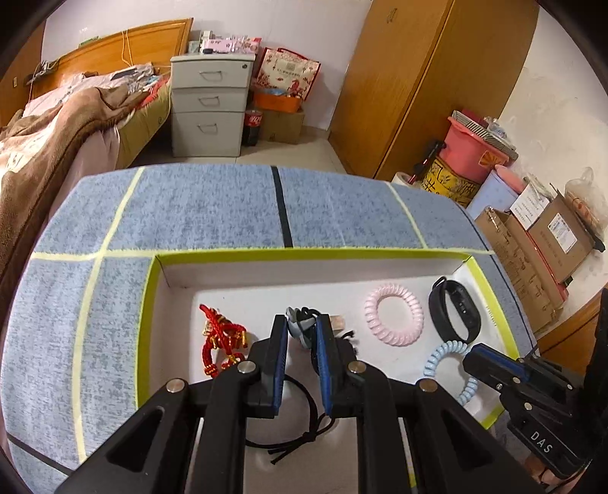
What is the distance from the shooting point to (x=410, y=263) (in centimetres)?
17.8

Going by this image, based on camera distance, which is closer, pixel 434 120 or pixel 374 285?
pixel 374 285

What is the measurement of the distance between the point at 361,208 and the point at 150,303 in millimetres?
209

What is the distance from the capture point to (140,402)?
0.069 meters

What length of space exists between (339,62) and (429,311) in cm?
163.7

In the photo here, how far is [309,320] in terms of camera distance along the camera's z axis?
5.00 inches

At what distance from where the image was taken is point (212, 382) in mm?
70

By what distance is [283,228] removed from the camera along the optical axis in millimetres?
194

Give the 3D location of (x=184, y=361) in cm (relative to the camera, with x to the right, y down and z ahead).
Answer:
(-6.6, 5.7, 11.3)

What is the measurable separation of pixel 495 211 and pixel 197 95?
127.8 cm

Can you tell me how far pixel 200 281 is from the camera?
0.138 meters

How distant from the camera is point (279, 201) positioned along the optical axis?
212 mm

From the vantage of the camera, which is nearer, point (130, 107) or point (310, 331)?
point (310, 331)

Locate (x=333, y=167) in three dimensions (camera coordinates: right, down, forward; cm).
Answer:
(19.8, -56.4, 131.9)

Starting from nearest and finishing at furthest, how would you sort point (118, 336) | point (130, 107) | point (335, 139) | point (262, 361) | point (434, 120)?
point (262, 361) → point (118, 336) → point (130, 107) → point (434, 120) → point (335, 139)

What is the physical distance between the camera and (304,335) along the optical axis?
12.4cm

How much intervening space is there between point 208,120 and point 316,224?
3.583ft

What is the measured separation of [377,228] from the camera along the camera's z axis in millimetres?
223

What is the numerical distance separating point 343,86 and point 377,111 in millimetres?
575

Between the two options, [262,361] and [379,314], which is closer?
[262,361]

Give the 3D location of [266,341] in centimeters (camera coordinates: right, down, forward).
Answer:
(-1.5, 3.4, 9.6)

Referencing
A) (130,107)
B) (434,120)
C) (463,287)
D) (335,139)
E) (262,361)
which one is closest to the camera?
(262,361)

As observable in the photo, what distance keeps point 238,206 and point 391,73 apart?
3.487 feet
